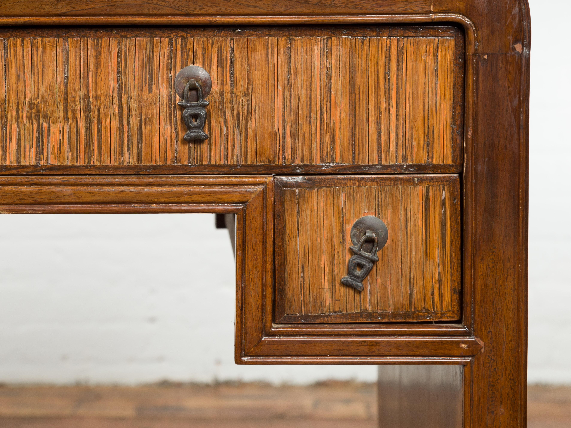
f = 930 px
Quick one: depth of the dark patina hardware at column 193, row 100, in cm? 80.5 cm
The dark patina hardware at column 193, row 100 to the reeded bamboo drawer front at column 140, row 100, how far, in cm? 4.6 cm
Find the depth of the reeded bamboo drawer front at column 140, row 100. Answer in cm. 80.9 cm
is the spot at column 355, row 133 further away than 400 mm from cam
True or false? true
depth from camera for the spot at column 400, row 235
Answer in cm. 81.1 cm
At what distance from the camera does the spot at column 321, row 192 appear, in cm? 81.2 cm
